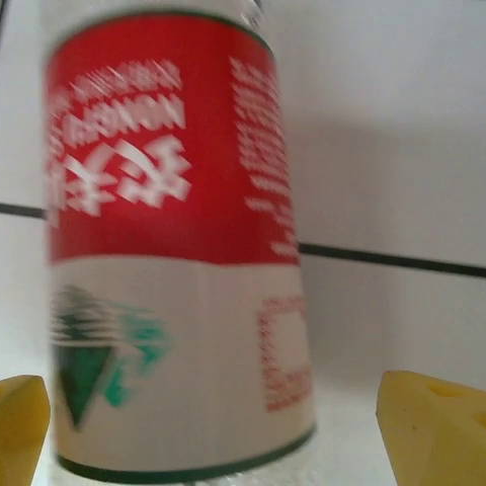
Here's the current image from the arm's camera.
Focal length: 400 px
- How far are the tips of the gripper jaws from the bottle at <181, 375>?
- ~2.5 cm
